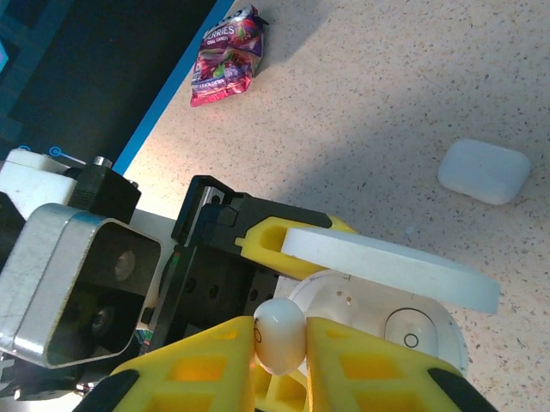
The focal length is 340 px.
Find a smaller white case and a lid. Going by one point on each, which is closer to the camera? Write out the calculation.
Smaller white case: pixel (487, 172), depth: about 25.7 cm
Lid: pixel (398, 266), depth: about 7.7 cm
Compare the depths: 7.7 < 25.7
Answer: lid
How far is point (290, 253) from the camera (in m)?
0.095
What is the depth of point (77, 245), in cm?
9.0
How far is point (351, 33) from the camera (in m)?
0.398
